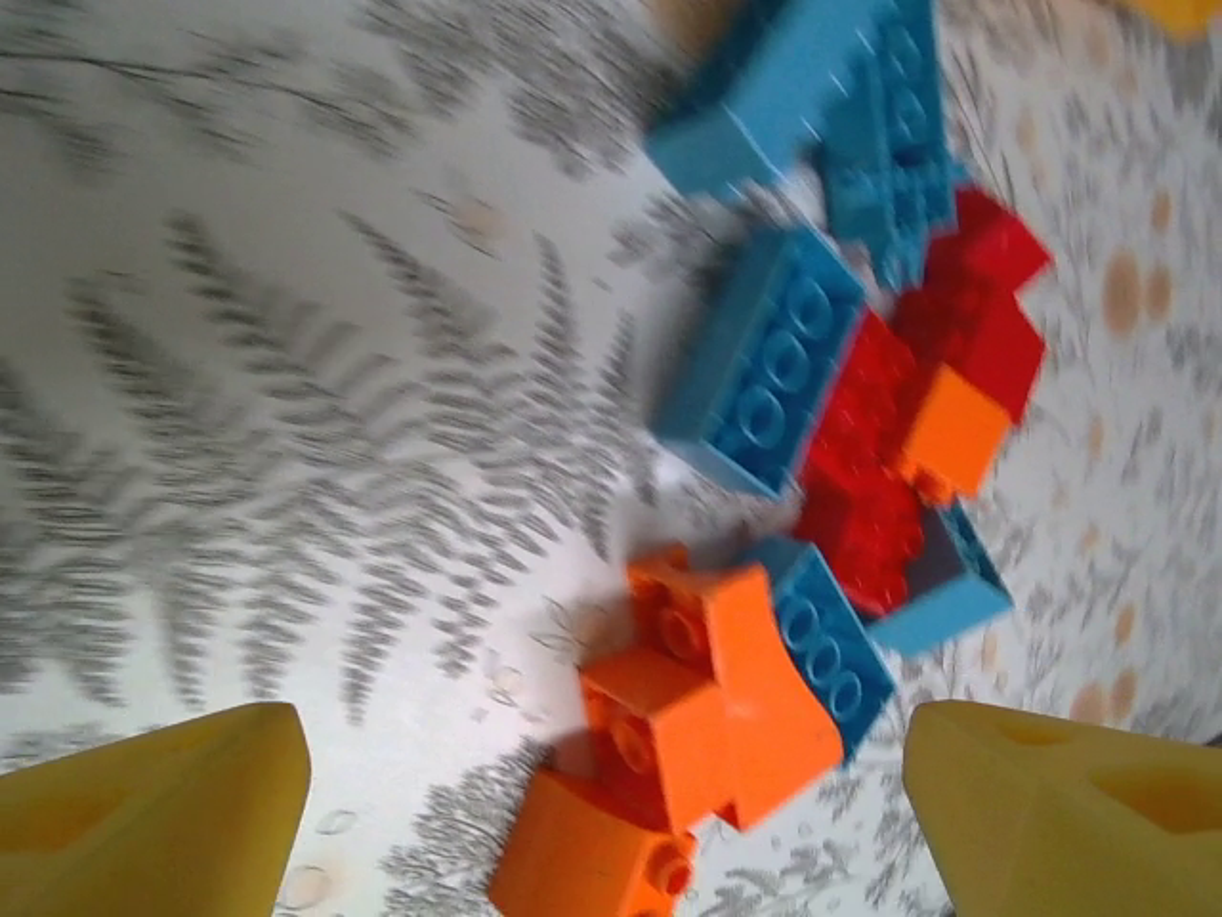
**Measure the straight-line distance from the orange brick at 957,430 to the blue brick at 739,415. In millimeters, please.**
Approximately 78 mm.

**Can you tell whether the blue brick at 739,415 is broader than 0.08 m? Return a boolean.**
False

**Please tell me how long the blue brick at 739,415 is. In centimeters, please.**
Approximately 6.6 cm.

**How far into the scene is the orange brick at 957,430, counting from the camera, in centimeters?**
Approximately 21.5 cm.

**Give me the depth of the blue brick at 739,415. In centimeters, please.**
Approximately 17.9 cm.

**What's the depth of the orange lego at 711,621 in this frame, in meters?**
Approximately 0.167 m.

